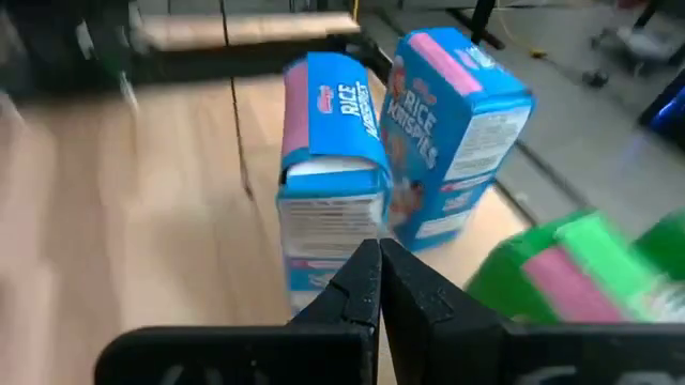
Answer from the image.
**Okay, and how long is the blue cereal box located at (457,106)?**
about 0.11 meters

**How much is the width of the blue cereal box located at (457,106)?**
about 0.08 meters

